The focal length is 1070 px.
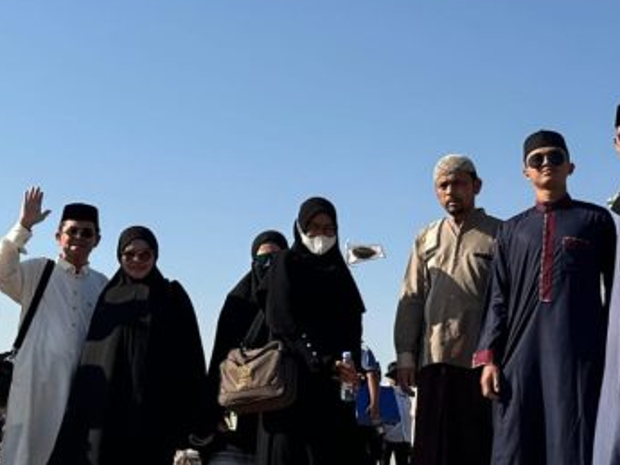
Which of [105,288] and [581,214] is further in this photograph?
[105,288]

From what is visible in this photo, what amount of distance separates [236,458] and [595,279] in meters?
2.05

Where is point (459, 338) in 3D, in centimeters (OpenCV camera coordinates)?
(64, 46, 460)

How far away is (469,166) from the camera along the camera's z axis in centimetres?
482

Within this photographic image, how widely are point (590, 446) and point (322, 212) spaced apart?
1621 millimetres

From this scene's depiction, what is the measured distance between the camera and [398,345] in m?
4.81

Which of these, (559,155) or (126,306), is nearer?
(559,155)

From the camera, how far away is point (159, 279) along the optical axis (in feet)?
17.1

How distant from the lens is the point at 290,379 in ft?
14.9

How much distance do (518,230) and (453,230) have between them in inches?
20.5

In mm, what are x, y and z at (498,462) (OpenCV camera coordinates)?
(729, 889, 4114)

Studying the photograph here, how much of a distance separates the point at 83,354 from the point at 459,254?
1.89m

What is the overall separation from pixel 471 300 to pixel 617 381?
0.94 metres

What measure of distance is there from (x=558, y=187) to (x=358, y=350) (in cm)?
118

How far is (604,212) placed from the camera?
428cm

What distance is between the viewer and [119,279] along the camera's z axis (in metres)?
5.24

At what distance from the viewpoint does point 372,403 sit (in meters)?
4.95

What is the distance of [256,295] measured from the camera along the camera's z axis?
16.5 feet

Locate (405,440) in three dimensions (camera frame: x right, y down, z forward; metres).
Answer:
(1.02, 2.23, 11.38)

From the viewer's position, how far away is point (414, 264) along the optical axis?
4.90 meters
